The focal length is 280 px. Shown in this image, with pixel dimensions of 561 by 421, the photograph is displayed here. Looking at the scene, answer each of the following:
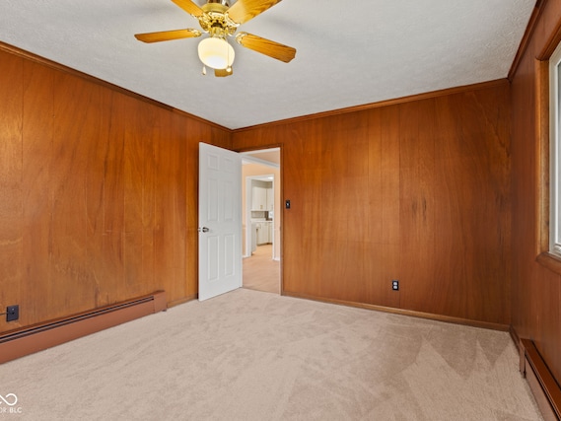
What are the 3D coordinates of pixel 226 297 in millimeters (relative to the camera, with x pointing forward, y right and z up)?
(3821, -725, -1167)

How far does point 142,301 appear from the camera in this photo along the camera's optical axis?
10.2 feet

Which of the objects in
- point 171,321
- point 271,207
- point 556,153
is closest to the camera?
point 556,153

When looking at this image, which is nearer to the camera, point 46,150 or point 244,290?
point 46,150

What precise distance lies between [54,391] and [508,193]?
12.8ft

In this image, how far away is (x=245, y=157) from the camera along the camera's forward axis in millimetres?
4531

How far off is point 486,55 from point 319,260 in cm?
265

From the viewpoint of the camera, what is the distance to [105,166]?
2863 millimetres

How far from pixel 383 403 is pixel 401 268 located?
1.70m

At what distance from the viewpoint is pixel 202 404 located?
66.5 inches

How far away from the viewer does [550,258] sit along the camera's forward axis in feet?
5.07

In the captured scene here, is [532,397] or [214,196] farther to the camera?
[214,196]

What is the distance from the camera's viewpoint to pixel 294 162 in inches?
150

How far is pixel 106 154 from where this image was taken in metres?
2.87

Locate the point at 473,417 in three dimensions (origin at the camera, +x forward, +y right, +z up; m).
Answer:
(1.52, 1.08, -1.15)

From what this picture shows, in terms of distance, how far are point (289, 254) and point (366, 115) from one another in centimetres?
203

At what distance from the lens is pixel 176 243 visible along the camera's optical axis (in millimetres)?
3569

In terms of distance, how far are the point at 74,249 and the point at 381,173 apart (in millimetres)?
3197

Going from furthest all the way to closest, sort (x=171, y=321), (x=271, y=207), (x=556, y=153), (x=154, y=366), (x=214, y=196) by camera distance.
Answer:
(x=271, y=207) → (x=214, y=196) → (x=171, y=321) → (x=154, y=366) → (x=556, y=153)

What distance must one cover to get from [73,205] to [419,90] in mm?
3550

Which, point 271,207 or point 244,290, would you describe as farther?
point 271,207

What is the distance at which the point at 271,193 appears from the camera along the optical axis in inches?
378

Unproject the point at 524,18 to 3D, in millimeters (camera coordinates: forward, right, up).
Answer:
(1763, 1585, 1251)
